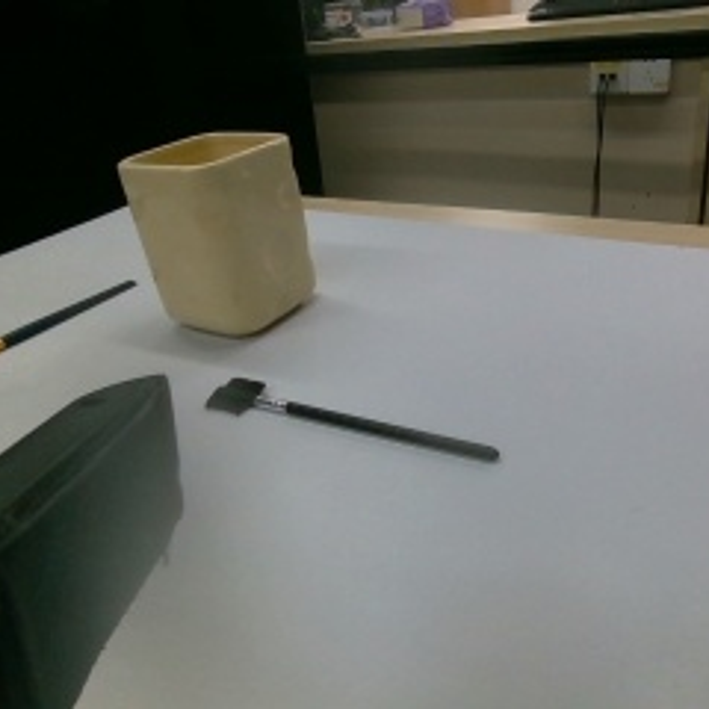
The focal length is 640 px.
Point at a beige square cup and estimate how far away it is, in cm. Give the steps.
Pixel: (214, 196)
Opposite edges: (148, 258), (303, 209)
Apparent size = sqrt((303 - 148)^2 + (258 - 209)^2) = 163 px
Actual size: about 9.9 cm
Depth = focal length * actual size / apparent size = 640 * 9.9 / 163 = 38.9 cm
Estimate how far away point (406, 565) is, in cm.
23.4
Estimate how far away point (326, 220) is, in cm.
59.0
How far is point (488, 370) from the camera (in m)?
0.341
